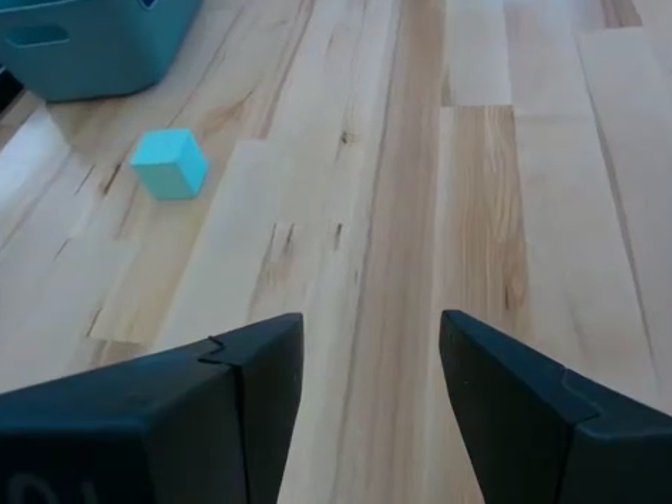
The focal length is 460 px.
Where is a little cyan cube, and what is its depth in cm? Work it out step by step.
Pixel: (170, 164)
Edge pixels: (131, 165), (207, 165)
Size in the image = 207 - 131 = 76 px
Physical size ≈ 4.5 cm
Depth = focal length · physical size / size in the image = 460 · 4.5 / 76 = 27.2 cm
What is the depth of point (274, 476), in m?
0.078
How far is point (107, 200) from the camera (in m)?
0.294
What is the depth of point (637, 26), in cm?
31.0
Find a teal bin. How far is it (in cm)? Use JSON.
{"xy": [84, 43], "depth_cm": 32.0}
